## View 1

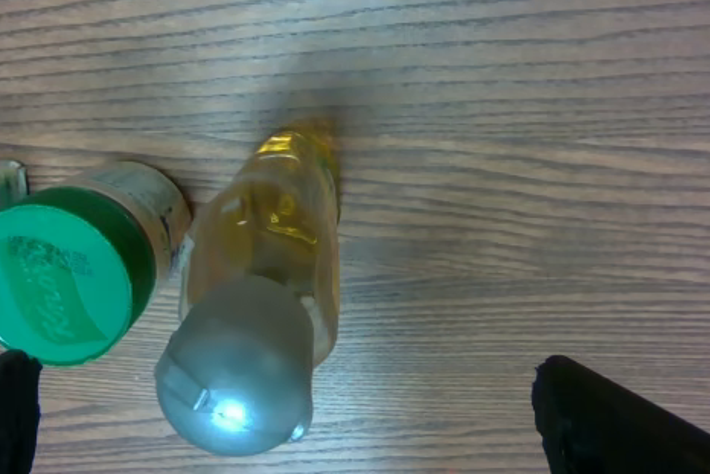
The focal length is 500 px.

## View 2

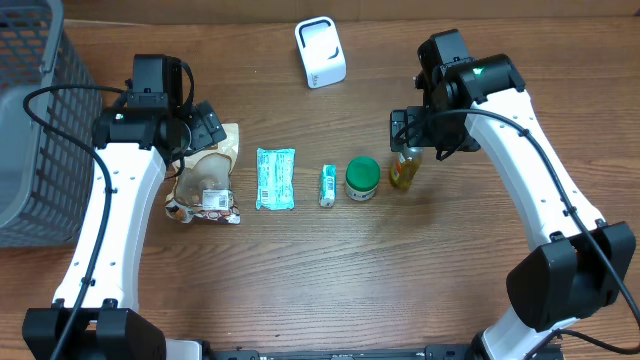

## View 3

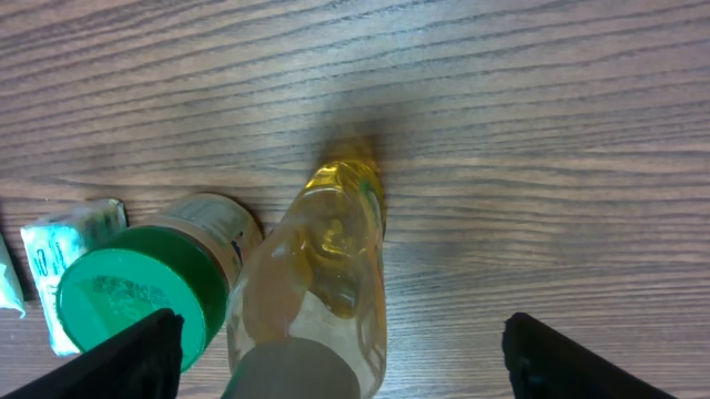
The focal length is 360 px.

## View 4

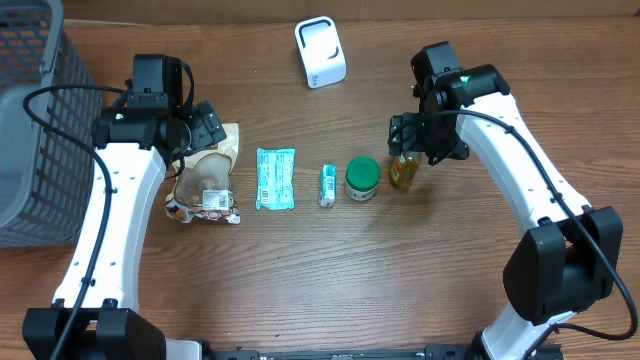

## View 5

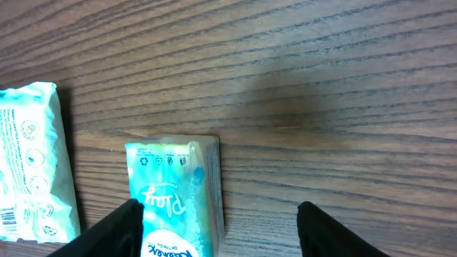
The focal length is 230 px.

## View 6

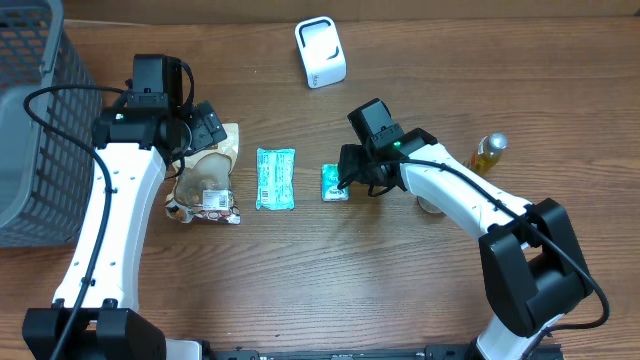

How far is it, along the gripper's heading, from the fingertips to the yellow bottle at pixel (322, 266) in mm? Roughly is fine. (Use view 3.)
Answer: ~12 millimetres
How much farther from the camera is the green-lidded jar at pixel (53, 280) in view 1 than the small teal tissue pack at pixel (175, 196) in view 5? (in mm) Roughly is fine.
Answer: 58 millimetres
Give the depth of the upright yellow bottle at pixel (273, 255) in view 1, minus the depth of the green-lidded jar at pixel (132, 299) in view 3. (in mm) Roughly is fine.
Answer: -28 millimetres
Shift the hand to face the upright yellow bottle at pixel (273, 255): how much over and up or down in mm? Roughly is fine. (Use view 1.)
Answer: left: 6 millimetres, then up: 9 millimetres
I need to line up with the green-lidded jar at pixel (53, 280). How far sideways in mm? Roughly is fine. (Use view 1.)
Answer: left: 90 millimetres
